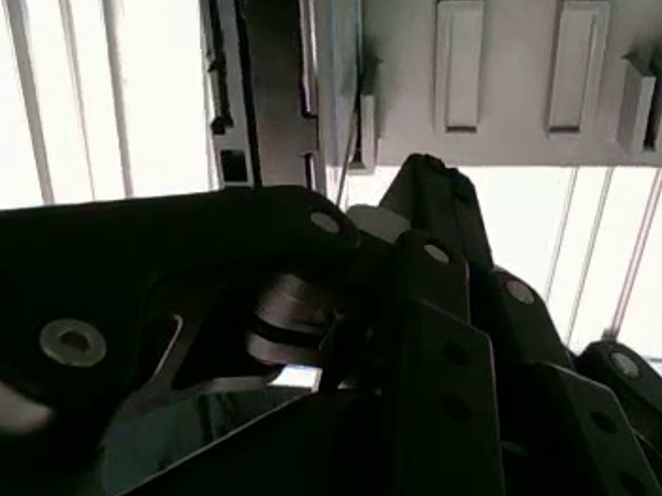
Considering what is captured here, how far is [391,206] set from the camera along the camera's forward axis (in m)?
0.152

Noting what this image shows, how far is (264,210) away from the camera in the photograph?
0.110 m

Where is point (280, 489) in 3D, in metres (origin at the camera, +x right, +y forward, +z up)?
(-0.005, 0.074, -0.024)

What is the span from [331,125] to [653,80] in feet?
0.517

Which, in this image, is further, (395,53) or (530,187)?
(530,187)

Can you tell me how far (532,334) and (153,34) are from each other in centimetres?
24.9

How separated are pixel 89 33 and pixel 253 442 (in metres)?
0.279

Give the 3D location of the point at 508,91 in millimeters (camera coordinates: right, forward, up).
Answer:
(73, 305, 65)

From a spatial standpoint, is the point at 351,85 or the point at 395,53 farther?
the point at 395,53

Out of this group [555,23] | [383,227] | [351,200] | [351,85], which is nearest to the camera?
[383,227]

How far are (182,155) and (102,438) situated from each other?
0.279 meters

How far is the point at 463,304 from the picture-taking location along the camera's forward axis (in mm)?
110

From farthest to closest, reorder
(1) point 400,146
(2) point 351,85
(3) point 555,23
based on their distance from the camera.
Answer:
(1) point 400,146
(3) point 555,23
(2) point 351,85

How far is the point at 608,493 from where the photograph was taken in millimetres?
78

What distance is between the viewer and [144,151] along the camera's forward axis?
1.131ft

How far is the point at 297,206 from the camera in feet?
0.376

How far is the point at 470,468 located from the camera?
0.075 m

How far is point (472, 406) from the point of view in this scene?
0.085 meters

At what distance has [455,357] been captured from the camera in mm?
92

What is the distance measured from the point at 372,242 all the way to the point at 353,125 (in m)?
0.152

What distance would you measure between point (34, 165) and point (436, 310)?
0.977 feet

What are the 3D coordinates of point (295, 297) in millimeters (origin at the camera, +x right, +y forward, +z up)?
(-5, 109, -7)

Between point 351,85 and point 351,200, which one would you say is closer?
point 351,85
